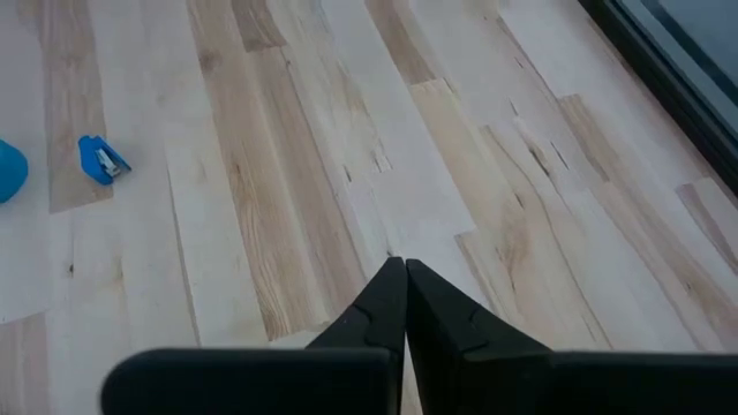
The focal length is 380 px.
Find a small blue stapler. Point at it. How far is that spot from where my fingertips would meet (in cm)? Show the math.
Where the fingertips would meet: at (406, 273), depth ≈ 10.9 cm
Small blue stapler: at (104, 163), depth ≈ 29.1 cm
Ahead = object depth - fingertip depth = 29.1 - 10.9 = 18.2 cm
Right of the fingertips ≈ -21.7 cm
Down from the fingertips ≈ -5.4 cm
Distance = sqrt(ahead^2 + right^2 + down^2) = sqrt(18.2^2 + (-21.7)^2 + (-5.4)^2) = 28.8 cm
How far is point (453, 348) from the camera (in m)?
0.061
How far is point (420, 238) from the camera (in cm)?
29.4
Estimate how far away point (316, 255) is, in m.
0.284
